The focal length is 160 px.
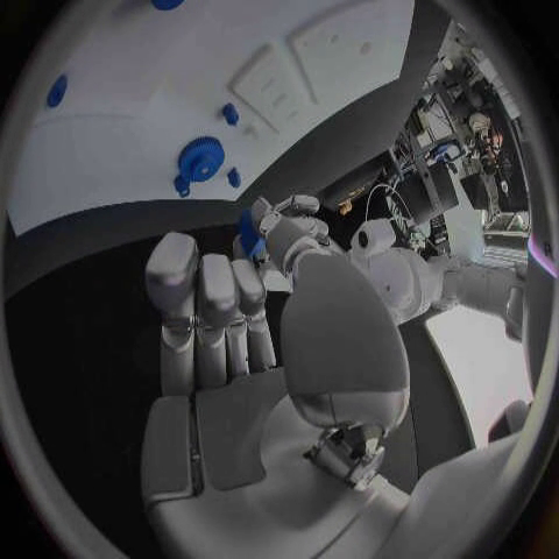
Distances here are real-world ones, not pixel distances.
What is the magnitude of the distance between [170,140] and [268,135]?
137mm

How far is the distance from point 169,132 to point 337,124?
28.6cm

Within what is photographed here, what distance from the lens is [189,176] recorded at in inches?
6.57

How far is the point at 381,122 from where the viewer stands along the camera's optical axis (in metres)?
0.261

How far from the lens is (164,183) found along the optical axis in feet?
0.538

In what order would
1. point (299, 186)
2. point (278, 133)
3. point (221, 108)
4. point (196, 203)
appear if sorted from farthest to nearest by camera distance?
1. point (299, 186)
2. point (196, 203)
3. point (278, 133)
4. point (221, 108)

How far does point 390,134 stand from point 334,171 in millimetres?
224

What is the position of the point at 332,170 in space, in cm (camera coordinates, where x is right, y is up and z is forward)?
(19.6, 29.7, 46.7)

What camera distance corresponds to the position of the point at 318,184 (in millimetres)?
549

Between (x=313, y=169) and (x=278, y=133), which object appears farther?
(x=313, y=169)

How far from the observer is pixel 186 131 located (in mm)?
121

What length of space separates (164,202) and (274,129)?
7.50 inches

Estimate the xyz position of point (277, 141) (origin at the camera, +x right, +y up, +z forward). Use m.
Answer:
(0.005, 0.179, 0.218)

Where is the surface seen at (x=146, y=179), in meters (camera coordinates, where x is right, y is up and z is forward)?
(-0.156, 0.096, 0.136)

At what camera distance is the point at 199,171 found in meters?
0.164

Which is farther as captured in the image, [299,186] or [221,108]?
[299,186]

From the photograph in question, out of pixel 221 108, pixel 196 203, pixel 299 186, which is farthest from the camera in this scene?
pixel 299 186

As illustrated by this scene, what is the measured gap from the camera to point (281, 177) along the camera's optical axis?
36.1 centimetres

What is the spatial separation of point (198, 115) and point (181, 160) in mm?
48

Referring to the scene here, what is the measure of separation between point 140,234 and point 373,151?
2.320 feet

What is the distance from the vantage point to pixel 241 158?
217 mm

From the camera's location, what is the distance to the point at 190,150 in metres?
0.137

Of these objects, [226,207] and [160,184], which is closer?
[160,184]
